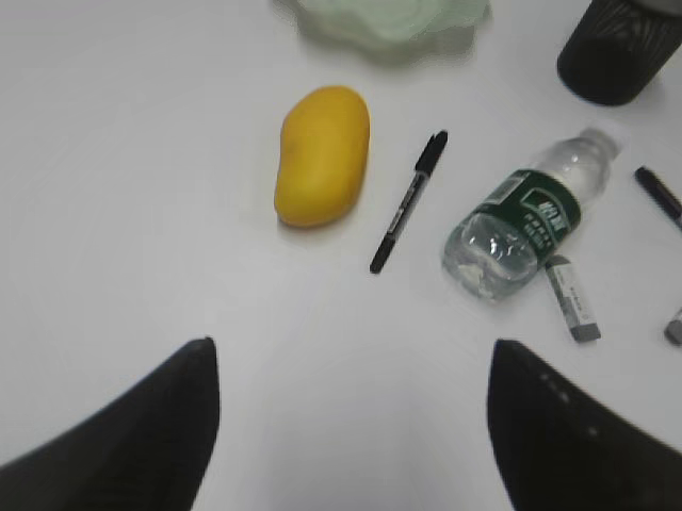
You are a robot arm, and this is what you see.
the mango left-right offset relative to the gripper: Left: 1.5 centimeters
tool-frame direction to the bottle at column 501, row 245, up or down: Down
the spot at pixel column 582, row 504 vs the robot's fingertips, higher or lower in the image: Lower
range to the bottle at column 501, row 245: 33.3 centimeters
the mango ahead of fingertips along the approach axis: 26.2 centimeters
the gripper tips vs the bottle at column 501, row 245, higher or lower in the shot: Lower
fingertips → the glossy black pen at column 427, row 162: 30.7 centimeters
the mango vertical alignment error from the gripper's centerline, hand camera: Up: 1.2 centimeters
